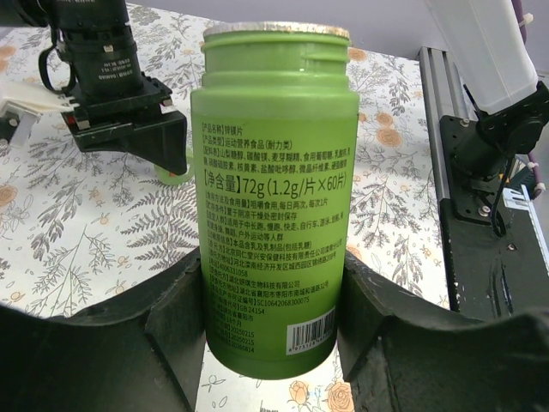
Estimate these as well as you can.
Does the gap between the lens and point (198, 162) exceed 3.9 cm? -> Yes
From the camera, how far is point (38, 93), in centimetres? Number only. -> 29.1
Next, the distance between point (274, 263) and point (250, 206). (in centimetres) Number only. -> 1.7
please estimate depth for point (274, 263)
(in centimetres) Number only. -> 9.2
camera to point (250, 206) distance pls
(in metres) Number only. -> 0.087
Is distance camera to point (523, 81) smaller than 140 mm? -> No
